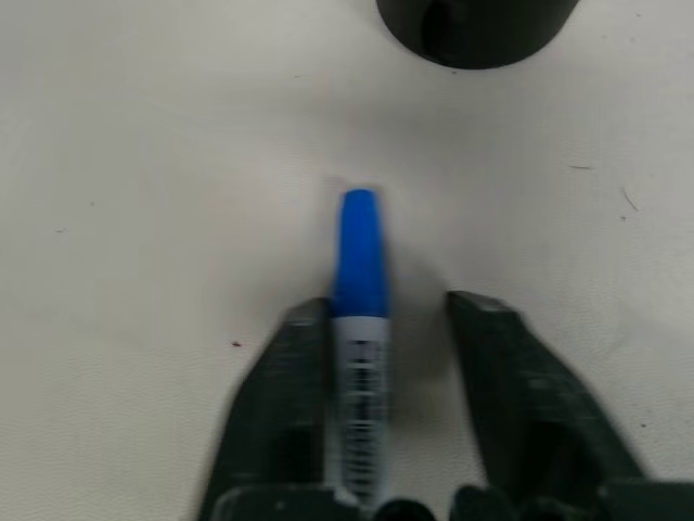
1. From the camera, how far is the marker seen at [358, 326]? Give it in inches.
3.8in.
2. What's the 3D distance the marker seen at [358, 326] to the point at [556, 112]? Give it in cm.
8.1cm.
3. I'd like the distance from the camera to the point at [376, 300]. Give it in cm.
9.8cm.
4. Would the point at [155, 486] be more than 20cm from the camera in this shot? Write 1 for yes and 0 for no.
0
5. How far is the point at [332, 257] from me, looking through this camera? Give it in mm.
110mm.
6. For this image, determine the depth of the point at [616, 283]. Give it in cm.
10.5cm.
